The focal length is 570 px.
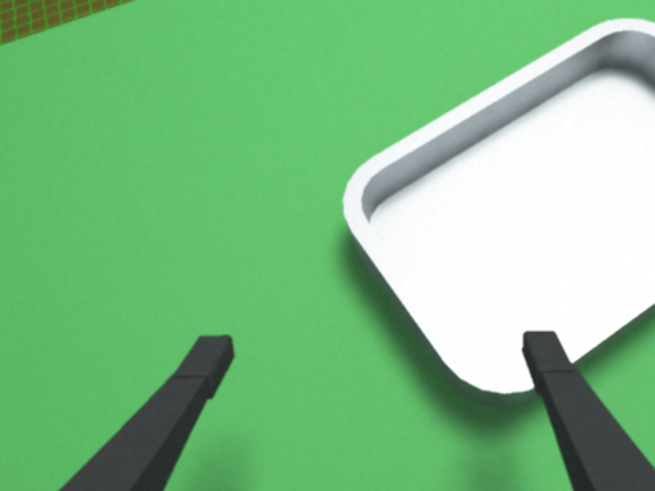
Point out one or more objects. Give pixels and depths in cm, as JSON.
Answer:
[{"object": "tray", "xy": [570, 201], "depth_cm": 22.8}]

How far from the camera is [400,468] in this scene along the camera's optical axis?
20.1 centimetres

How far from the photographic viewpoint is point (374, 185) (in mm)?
232

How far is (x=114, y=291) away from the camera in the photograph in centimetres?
25.8

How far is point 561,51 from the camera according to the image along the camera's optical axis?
23.5 centimetres

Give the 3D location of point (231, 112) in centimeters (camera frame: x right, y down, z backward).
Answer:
(-4.6, -6.6, -29.1)

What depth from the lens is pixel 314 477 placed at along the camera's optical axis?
0.675 feet

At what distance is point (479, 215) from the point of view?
0.767 ft

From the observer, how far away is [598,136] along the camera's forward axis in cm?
23.8

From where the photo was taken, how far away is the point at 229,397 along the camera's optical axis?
22.6 cm

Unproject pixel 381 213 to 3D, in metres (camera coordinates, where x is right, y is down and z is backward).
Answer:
(0.025, -0.014, -0.244)
